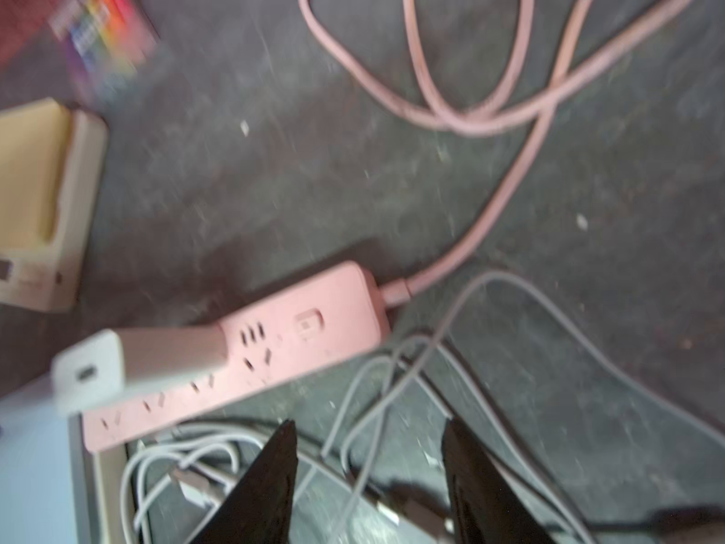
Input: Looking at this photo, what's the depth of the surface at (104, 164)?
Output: 29.3 cm
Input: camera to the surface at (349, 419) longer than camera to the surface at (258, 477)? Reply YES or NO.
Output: YES
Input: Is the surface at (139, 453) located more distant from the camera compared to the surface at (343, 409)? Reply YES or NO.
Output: YES
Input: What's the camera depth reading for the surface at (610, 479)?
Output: 13.8 cm
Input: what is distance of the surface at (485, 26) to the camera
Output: 18.0 cm
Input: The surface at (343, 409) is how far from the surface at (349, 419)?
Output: 0.8 cm
